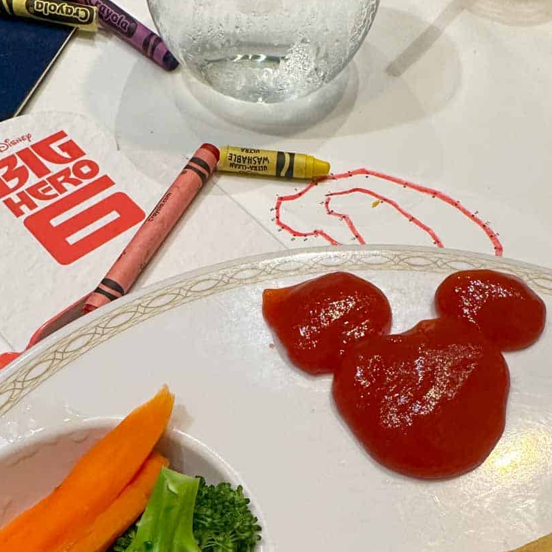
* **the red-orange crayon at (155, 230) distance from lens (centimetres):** 44
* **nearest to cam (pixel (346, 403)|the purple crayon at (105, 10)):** pixel (346, 403)
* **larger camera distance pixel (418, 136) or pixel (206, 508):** pixel (418, 136)
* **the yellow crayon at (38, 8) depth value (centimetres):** 51
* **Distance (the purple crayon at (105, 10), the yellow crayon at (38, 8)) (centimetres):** 3
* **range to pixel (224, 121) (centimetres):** 49
